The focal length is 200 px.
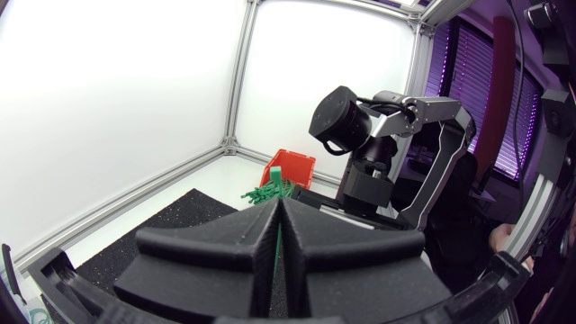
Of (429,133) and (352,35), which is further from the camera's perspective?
(429,133)

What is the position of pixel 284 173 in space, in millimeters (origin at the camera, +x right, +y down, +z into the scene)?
(20, 101, 763)

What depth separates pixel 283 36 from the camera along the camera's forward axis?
2.511 ft

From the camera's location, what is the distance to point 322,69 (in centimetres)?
75.5

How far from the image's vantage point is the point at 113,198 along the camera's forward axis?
1.360ft

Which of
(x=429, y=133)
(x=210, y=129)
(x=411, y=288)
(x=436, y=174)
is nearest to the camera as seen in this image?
(x=411, y=288)

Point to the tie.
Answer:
(280, 236)

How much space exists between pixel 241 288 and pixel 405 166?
161.7 cm

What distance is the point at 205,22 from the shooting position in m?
0.581

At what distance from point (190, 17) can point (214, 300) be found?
0.703 m

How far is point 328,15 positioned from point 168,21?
590mm

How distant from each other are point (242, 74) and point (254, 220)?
0.875 meters

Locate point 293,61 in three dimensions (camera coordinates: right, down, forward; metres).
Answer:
(0.059, -0.347, 0.783)

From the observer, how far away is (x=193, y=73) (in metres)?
0.632

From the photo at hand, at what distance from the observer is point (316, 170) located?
0.880 metres

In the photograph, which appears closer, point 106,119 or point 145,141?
point 106,119

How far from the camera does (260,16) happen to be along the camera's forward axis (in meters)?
0.768

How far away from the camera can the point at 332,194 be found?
2.543 feet
